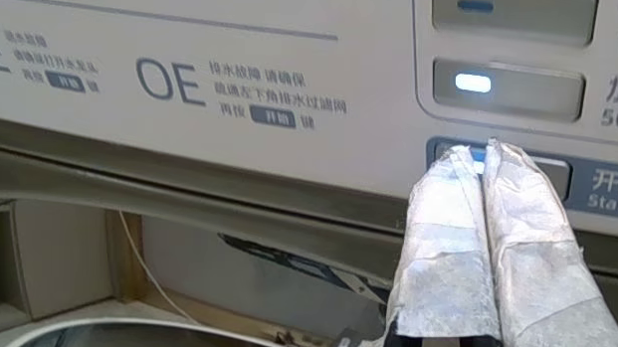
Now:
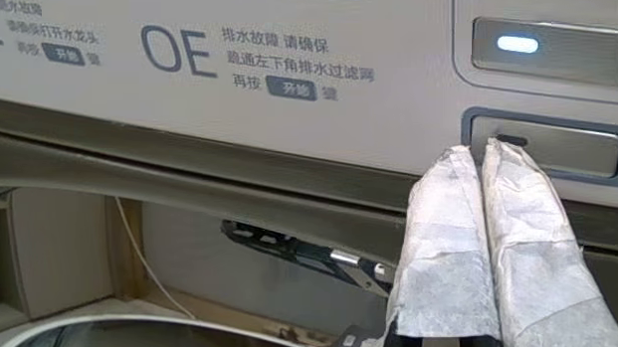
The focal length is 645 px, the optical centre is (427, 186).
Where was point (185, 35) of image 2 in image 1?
[176, 67]
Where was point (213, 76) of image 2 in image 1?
[202, 104]
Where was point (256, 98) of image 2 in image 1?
[241, 125]
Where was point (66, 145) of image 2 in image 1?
[67, 163]
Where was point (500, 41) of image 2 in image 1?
[457, 79]
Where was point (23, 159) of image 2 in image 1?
[27, 175]
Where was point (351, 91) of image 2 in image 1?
[327, 121]
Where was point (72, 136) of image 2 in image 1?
[73, 155]
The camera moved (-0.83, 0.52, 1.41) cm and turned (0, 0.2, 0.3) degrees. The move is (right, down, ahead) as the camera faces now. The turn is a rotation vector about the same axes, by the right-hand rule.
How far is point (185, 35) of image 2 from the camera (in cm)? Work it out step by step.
In image 1: (176, 67)
Lens distortion: small
Without the rotation = (176, 67) rotated by (0, -0.2, -0.3) degrees = (173, 68)
Shift in y = 68 - 35 = 33 px
Pixels from centre = 68 - 186 = -118 px
Depth = (focal length * move down - pixels from centre * move ahead) / shift = (645 * 0.52 - (-118) * 1.41) / 33 = (335.4 - (-166.38)) / 33 = 501.78 / 33 = 15.2 cm
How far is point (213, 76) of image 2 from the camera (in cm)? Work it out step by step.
In image 1: (202, 104)
Lens distortion: small
Without the rotation = (202, 104) rotated by (0, -0.2, -0.3) degrees = (199, 105)
Shift in y = 105 - 76 = 29 px
Pixels from centre = 105 - 186 = -81 px
Depth = (focal length * move down - pixels from centre * move ahead) / shift = (645 * 0.52 - (-81) * 1.41) / 29 = (335.4 - (-114.21)) / 29 = 449.61 / 29 = 15.5 cm
